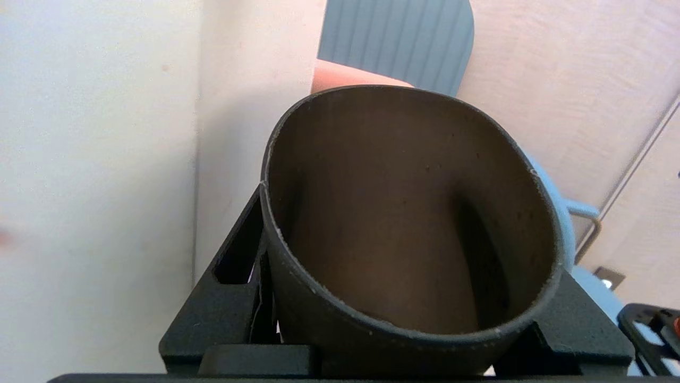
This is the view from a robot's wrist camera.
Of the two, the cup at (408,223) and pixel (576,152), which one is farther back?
pixel (576,152)

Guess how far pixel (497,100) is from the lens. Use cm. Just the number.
114.4

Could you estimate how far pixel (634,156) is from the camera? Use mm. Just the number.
1144

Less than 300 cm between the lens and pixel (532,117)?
Yes.

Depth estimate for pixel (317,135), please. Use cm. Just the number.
12.0

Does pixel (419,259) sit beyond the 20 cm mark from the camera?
No.

